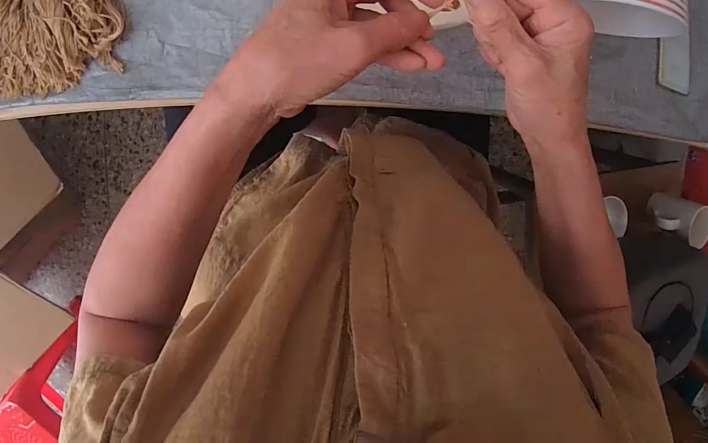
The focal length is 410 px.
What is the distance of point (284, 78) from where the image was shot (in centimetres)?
20.3

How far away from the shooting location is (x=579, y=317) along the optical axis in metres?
0.322

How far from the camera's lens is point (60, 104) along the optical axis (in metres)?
0.352

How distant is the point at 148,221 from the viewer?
0.787 feet

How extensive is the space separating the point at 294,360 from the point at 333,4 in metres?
0.193

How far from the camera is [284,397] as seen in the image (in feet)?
0.613

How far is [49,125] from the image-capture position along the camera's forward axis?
3.026ft

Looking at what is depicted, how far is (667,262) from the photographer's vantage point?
583 mm

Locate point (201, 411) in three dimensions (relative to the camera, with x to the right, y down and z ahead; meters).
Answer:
(-0.066, 0.085, 0.160)

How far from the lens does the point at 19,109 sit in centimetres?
34.6

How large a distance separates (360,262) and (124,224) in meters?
0.159

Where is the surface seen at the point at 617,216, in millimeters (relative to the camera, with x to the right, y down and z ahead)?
(482, -5, 639)

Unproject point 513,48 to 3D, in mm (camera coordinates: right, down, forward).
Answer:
(95, -99, 213)

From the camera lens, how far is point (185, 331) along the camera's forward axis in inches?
7.49

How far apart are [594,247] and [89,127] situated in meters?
1.176

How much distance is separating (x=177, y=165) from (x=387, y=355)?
16.0 cm
